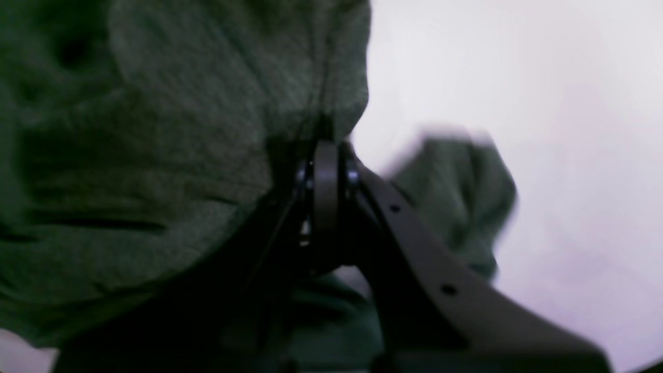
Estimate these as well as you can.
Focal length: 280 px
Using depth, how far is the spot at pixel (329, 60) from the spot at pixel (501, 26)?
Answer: 81 millimeters.
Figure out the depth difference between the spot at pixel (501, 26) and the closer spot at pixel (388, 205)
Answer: 44 millimeters.
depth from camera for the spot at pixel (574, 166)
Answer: 156 millimeters.
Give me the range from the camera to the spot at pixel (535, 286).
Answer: 183 millimeters.
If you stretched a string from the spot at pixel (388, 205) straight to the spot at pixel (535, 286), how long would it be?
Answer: 164 millimeters.
